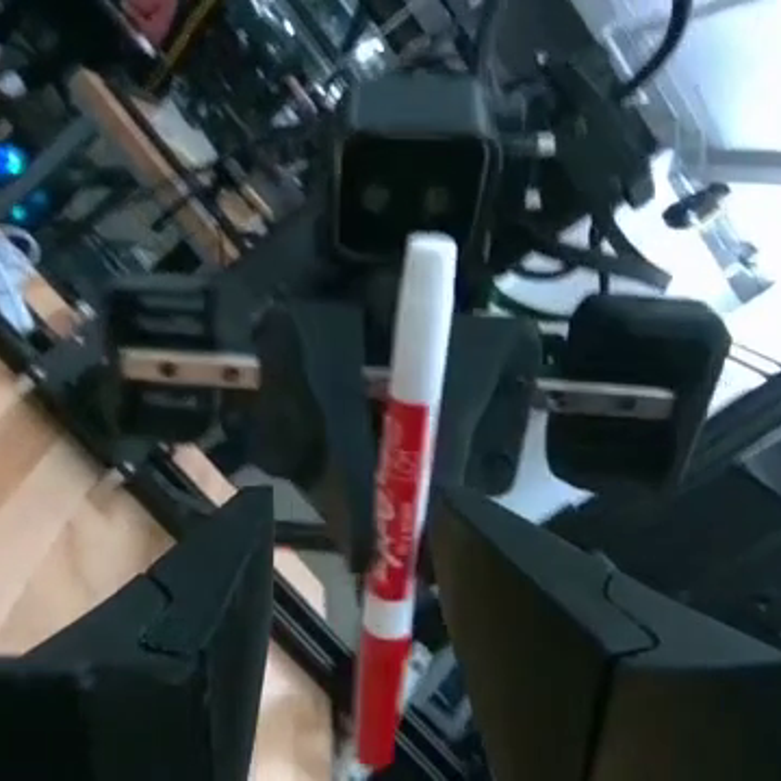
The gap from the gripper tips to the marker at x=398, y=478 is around 3.6 centimeters.
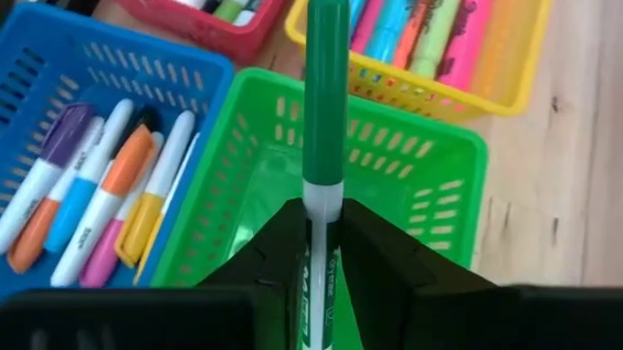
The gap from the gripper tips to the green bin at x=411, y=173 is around 9.5 centimeters.
